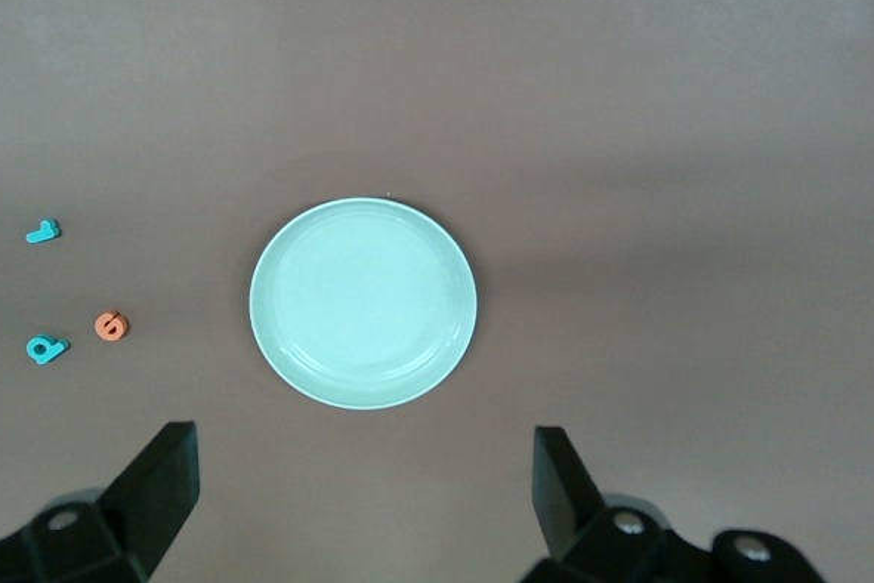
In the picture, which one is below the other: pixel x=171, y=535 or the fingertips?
Pixel x=171, y=535.
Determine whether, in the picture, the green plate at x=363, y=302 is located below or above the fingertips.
Above.
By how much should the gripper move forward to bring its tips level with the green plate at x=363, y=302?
Approximately 0.344 m.
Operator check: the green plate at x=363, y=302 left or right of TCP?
Left.
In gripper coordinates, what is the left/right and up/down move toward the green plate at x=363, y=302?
0.027 m left; 0.045 m down.
